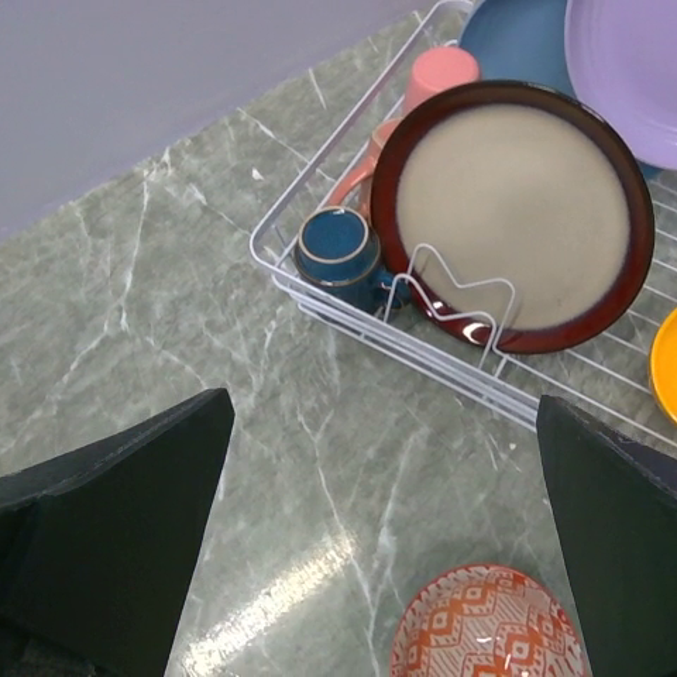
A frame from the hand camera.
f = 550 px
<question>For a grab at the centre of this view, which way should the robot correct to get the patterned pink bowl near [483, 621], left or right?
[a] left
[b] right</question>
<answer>b</answer>
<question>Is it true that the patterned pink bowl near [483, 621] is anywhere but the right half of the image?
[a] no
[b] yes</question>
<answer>a</answer>
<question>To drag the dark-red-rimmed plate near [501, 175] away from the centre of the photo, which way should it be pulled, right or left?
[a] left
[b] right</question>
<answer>b</answer>
